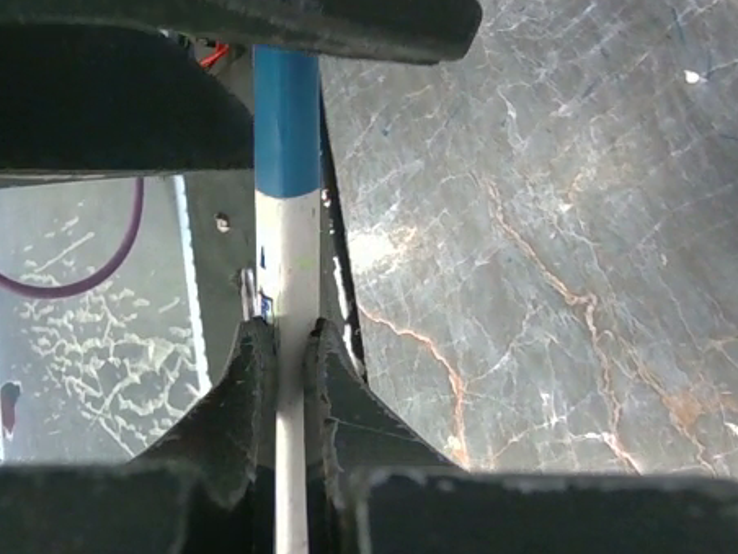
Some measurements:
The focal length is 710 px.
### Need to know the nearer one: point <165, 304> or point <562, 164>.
point <562, 164>

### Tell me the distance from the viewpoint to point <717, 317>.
approx. 22.9 centimetres

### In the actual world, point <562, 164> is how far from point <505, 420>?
approx. 10.0 centimetres

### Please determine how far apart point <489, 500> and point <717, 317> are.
approx. 22.0 centimetres

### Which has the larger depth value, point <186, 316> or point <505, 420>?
point <186, 316>

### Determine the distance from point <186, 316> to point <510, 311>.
approx. 21.8 centimetres

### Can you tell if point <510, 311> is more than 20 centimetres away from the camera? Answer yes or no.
yes

